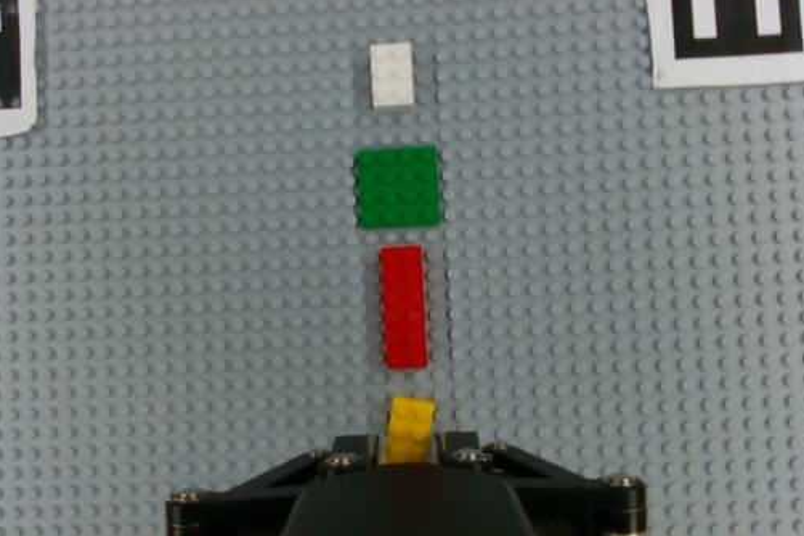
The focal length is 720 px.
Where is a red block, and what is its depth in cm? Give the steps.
Position in the image: (402, 257)
Edge pixels: (401, 248), (407, 368)
Size in the image = sqrt((407 - 401)**2 + (368 - 248)**2) = 120 px
Real size ~ 4.6 cm
Distance = focal length * real size / size in the image = 720 * 4.6 / 120 = 27.6 cm
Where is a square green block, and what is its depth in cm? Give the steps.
Position in the image: (398, 172)
Edge pixels: (358, 190), (438, 185)
Size in the image = sqrt((438 - 358)**2 + (190 - 185)**2) = 80 px
Real size ~ 3.2 cm
Distance = focal length * real size / size in the image = 720 * 3.2 / 80 = 28.8 cm
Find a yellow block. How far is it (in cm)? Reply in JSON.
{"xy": [413, 411], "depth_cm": 27.0}
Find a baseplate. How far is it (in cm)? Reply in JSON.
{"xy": [135, 281], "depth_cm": 29.4}
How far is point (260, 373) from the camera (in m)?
0.289
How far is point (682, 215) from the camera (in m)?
0.284
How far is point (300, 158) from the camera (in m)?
0.293
